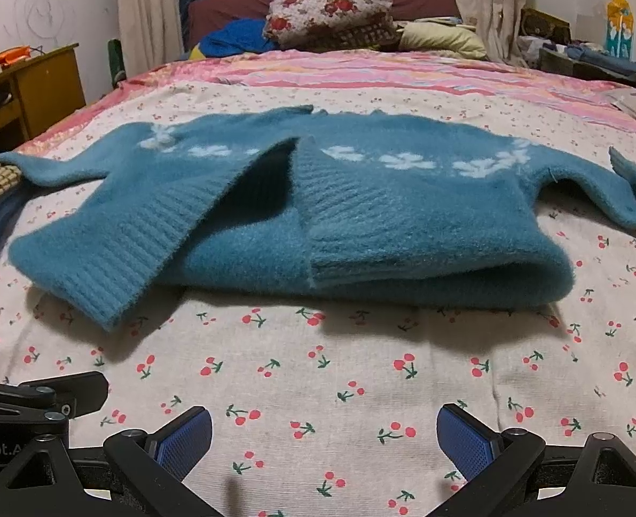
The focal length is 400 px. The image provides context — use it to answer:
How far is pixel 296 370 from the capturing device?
23.6cm

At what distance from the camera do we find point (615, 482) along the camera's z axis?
59 millimetres

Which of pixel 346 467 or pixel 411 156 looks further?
pixel 411 156

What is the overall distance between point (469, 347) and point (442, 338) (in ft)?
0.060

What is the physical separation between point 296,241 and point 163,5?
2.388m

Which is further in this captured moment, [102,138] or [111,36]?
[111,36]

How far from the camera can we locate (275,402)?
0.220 meters

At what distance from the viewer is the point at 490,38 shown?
1.716 metres

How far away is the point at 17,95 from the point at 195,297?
1.391 metres

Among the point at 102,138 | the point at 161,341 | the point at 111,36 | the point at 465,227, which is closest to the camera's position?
the point at 465,227

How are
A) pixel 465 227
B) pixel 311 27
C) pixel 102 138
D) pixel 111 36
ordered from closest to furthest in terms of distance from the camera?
pixel 465 227 < pixel 102 138 < pixel 311 27 < pixel 111 36

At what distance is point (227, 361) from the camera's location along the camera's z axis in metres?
0.245

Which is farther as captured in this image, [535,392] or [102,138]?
[102,138]

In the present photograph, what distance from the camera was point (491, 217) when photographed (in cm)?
23.1

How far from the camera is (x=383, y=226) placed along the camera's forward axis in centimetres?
24.0

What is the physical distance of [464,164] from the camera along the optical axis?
1.288ft

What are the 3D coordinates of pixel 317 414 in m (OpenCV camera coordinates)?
(-0.001, 0.088, 0.213)

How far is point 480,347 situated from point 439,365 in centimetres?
3.1

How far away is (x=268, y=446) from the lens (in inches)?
7.83

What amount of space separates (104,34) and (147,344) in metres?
2.576

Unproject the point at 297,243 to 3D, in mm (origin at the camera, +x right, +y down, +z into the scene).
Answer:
(-15, -10, 281)

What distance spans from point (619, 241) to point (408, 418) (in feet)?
0.960

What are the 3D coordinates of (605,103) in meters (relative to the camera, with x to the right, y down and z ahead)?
(0.729, -0.434, 0.779)
